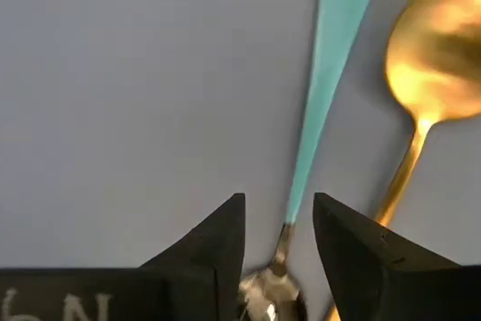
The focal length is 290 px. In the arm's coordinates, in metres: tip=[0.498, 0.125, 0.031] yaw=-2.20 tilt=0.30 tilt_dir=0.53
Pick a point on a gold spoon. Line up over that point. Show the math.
Gold spoon: at (443, 61)
Going straight down, the gripper lands at: (294, 189)
Gap right in the image: about 0.049 m
Gap up in the image: about 0.052 m
Image right, in the arm's axes = (cos(yaw), sin(yaw)) = (cos(-2.20), sin(-2.20)) = (-0.589, -0.808)
Image up, in the arm's axes = (-sin(yaw), cos(yaw)) = (0.808, -0.589)
Move = gap right * image right + gap up * image up = 0.049 * (-0.589, -0.808) + 0.052 * (0.808, -0.589) = (0.013, -0.070) m
New position = tip + move = (0.498, 0.125) + (0.013, -0.070) = (0.511, 0.055) m
Distance to move = sqrt(0.013^2 + (-0.070)^2) = 0.071 m
Lined up to begin with (within 0.02 m)? 0.071 >= 0.02, so no
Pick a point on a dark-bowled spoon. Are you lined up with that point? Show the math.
Dark-bowled spoon: at (318, 116)
Going straight down, the gripper lands at: (294, 189)
Gap right in the image: about 0.009 m
Gap up in the image: about 0.032 m
Image right, in the arm's axes = (cos(yaw), sin(yaw)) = (cos(-2.20), sin(-2.20)) = (-0.589, -0.808)
Image up, in the arm's axes = (-sin(yaw), cos(yaw)) = (0.808, -0.589)
Move = gap right * image right + gap up * image up = 0.009 * (-0.589, -0.808) + 0.032 * (0.808, -0.589) = (0.021, -0.026) m
New position = tip + move = (0.498, 0.125) + (0.021, -0.026) = (0.519, 0.099) m
Distance to move = sqrt(0.021^2 + (-0.026)^2) = 0.033 m
Lined up (within 0.02 m)? 0.033 >= 0.02, so no
